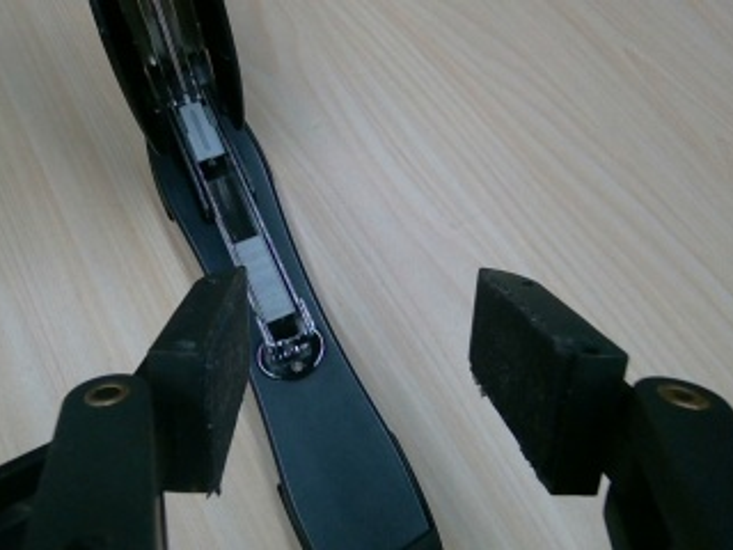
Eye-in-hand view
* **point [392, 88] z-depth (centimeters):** 27.4
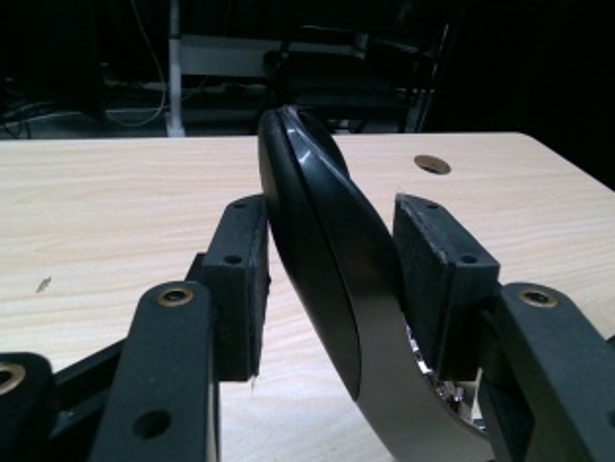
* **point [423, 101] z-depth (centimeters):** 143.1
